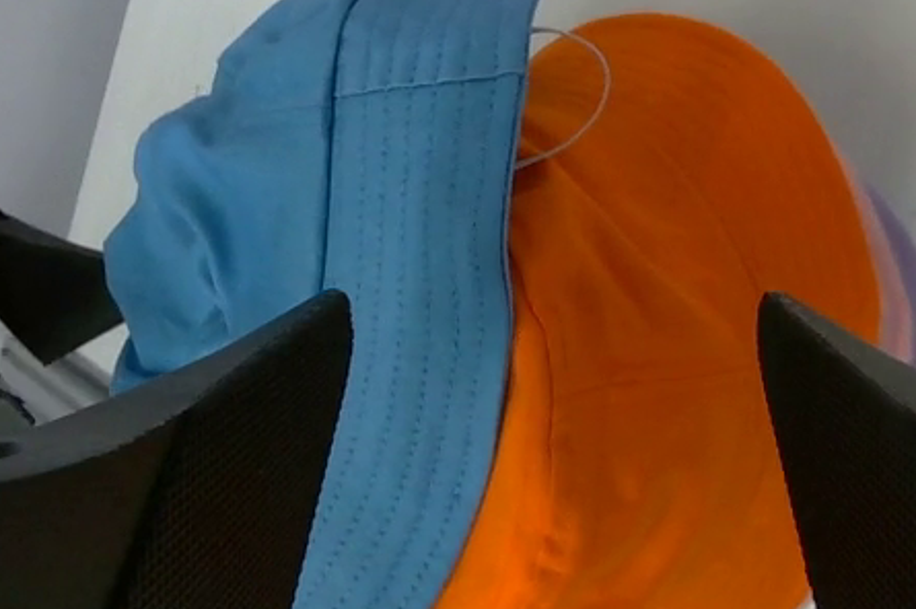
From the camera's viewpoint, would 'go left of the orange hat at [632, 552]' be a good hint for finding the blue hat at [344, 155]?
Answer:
yes
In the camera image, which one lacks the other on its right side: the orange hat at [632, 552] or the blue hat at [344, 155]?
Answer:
the orange hat
